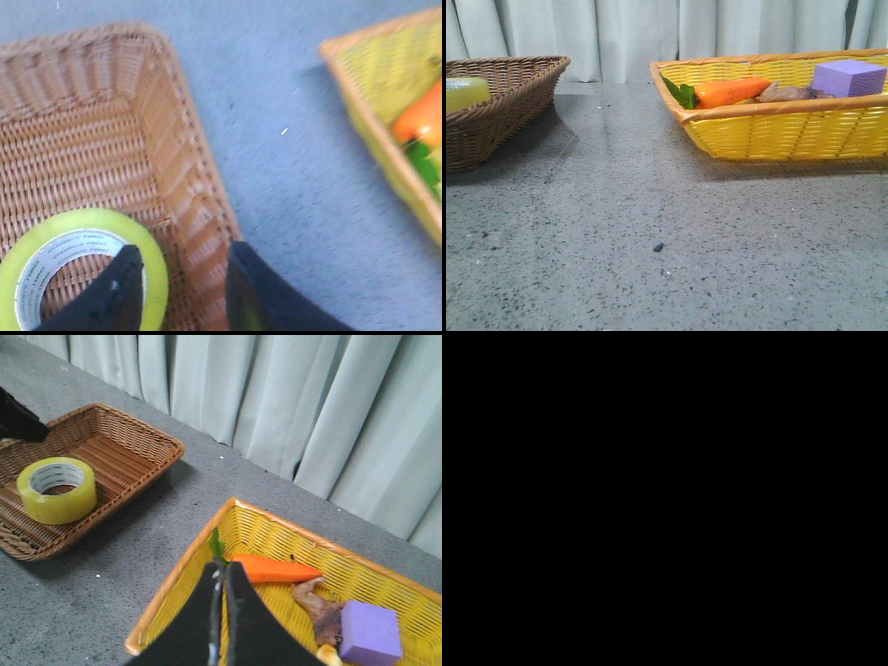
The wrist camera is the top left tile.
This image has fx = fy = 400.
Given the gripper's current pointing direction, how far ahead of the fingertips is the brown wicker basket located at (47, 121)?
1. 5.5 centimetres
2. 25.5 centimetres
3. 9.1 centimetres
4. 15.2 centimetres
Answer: 2
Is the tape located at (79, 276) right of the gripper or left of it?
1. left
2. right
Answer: 1
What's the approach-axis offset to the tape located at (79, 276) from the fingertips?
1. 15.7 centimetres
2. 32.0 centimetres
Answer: 1
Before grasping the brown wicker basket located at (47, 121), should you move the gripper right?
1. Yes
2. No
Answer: 2
